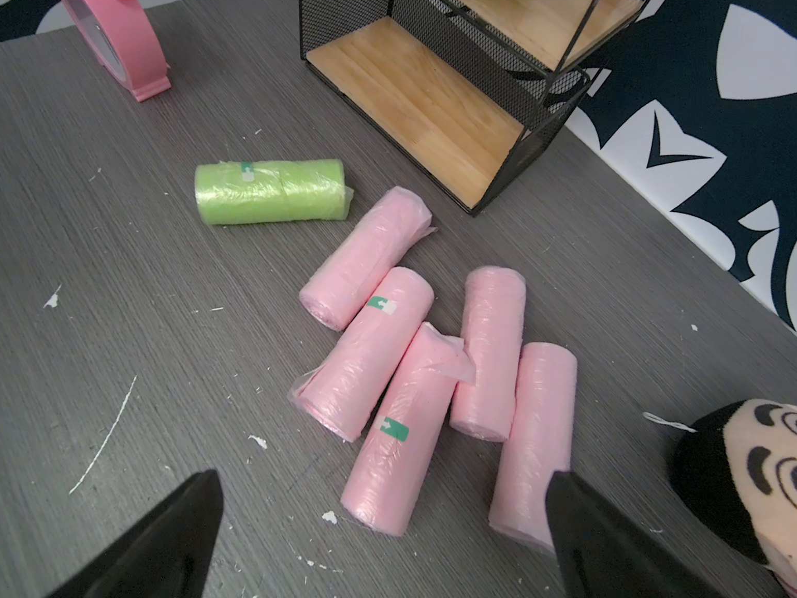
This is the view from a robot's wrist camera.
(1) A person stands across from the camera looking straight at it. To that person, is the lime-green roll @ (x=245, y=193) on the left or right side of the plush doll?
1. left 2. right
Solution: 2.
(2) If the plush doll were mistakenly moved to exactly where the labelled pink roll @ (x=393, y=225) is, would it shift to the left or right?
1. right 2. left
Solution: 2.
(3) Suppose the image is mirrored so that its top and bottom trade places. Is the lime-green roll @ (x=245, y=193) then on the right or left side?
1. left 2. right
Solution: 1.
